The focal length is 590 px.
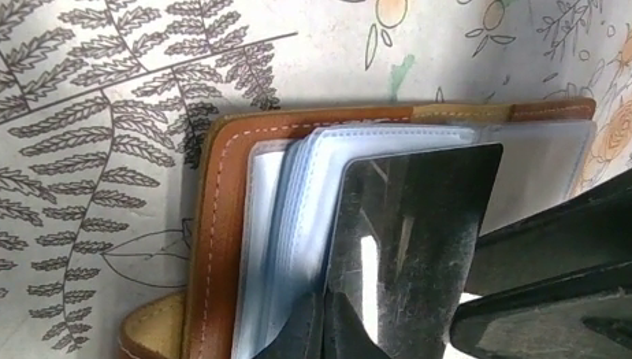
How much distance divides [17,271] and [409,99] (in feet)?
0.32

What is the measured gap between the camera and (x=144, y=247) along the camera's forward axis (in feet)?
0.39

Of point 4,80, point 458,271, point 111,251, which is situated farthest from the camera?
point 458,271

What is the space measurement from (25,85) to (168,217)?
3.8 cm

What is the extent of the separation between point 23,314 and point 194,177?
0.04 m

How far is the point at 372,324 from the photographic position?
15.6 centimetres

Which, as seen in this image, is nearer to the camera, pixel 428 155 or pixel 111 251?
pixel 111 251

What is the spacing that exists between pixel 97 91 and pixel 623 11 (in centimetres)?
17.9

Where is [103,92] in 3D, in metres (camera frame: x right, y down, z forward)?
(-0.036, -0.015, 0.103)

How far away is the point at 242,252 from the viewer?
0.13 m

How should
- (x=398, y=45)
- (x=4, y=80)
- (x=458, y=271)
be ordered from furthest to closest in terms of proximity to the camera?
(x=458, y=271) > (x=398, y=45) > (x=4, y=80)

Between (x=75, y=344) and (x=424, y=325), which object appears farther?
(x=424, y=325)

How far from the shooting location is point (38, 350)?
4.47 inches

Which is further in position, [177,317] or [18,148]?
[177,317]

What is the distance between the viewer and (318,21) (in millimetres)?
125

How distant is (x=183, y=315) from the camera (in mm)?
129

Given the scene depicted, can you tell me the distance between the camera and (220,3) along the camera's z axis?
4.33 inches

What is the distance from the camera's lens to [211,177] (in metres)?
0.12

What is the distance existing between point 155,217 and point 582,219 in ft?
0.38

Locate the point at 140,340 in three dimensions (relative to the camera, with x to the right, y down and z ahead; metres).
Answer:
(-0.035, 0.033, 0.118)

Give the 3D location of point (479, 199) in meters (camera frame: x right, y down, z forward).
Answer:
(0.045, 0.006, 0.160)

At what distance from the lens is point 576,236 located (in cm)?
16.3

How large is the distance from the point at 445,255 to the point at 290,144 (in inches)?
2.42
